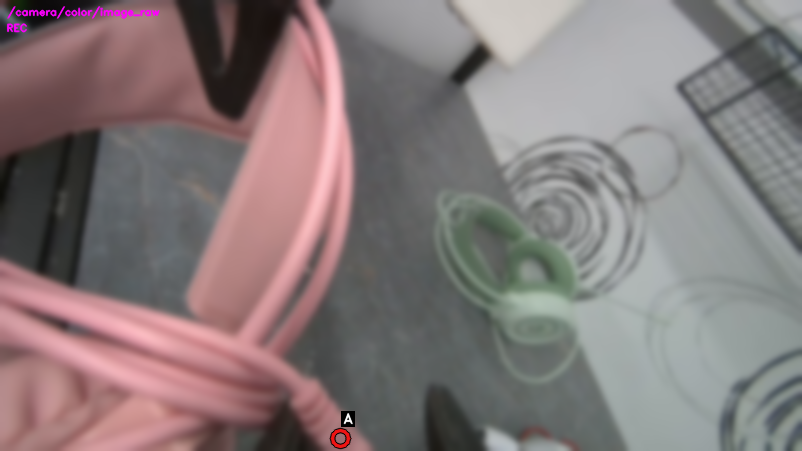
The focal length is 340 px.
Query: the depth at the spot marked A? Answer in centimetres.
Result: ~7.6 centimetres
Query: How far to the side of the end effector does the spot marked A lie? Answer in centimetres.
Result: left 0.5 centimetres
